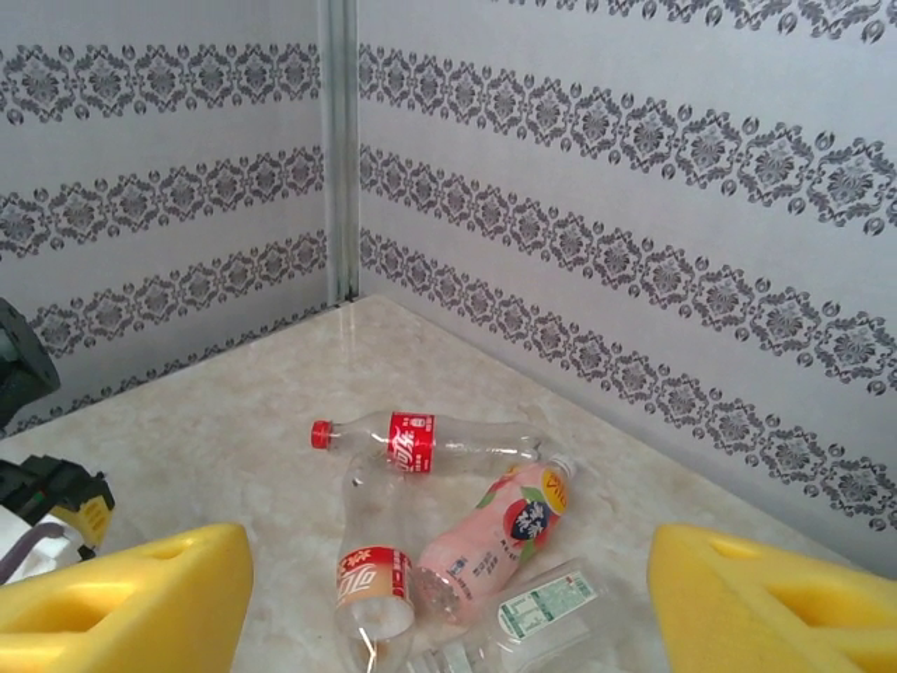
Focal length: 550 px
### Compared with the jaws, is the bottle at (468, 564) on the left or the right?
Right

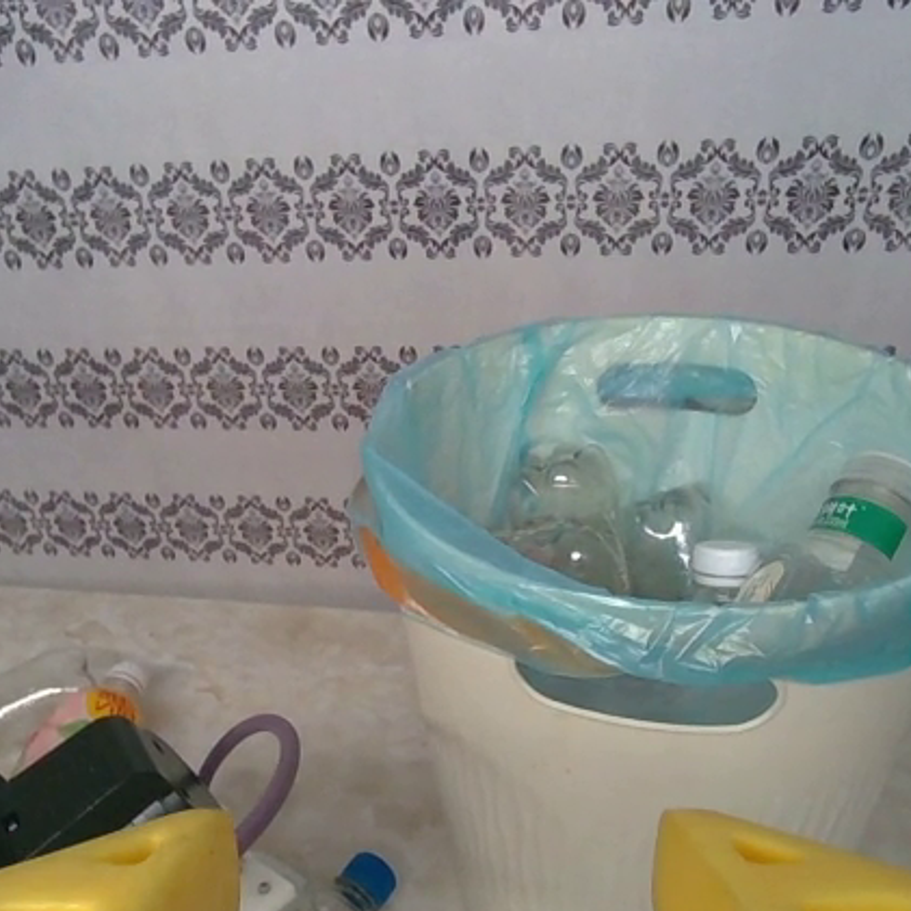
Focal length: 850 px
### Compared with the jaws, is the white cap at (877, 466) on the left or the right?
Right

